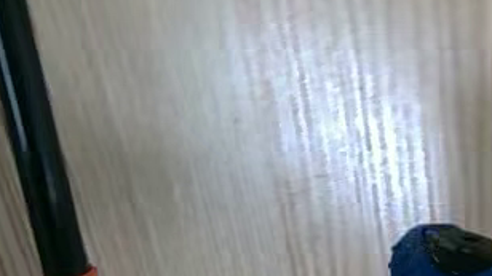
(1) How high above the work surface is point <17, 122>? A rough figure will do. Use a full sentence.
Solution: Point <17, 122> is 20 mm above the work surface.
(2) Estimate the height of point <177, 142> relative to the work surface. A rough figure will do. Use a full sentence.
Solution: Point <177, 142> is 0 mm above the work surface.
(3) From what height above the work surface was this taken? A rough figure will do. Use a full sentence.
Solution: The camera is 170 mm above the work surface.
